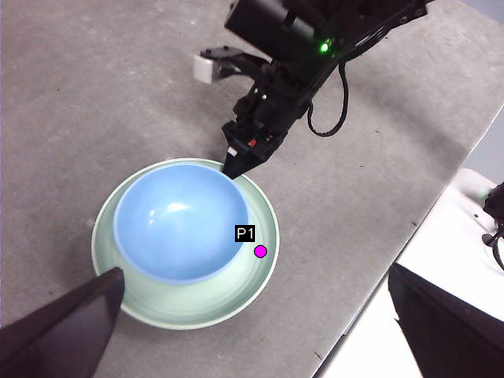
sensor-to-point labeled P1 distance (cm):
40.1
